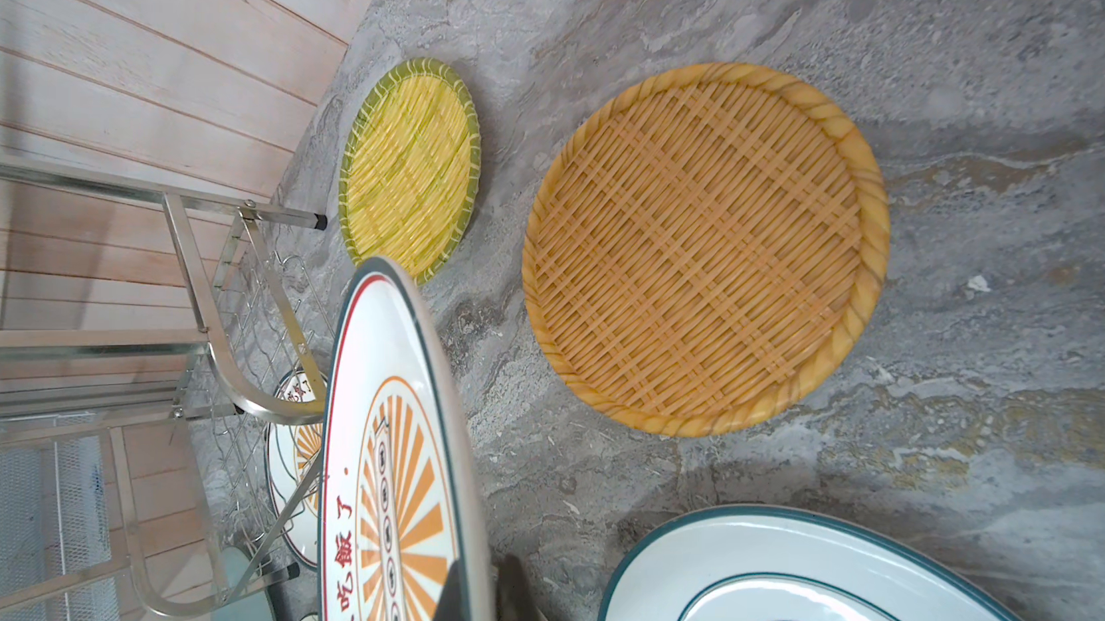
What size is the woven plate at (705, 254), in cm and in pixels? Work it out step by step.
Real size ≈ 17.9 cm
Edge pixels: (592, 115), (819, 383)
Size in pixels = √((819 - 592)² + (383 - 115)²) = 351 px
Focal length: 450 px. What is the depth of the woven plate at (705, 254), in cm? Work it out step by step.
Depth = focal length × real size / size in pixels = 450 × 17.9 / 351 = 22.9 cm
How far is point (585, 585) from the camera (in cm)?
29.4
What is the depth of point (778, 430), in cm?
22.6
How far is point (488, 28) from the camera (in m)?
0.352
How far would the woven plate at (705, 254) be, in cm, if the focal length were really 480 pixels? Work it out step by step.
Depth = focal length × real size / size in pixels = 480 × 17.9 / 351 = 24.5 cm
